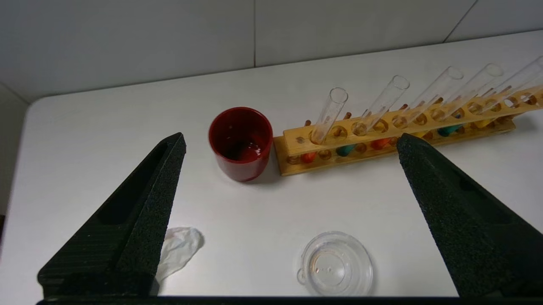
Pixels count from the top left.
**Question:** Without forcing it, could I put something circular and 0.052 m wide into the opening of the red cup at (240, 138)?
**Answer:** yes

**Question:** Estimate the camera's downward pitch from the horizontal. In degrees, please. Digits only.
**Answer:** 65

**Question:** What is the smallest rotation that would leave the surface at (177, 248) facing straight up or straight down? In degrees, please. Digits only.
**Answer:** 33

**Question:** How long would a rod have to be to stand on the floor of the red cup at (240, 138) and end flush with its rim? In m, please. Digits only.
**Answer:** 0.087

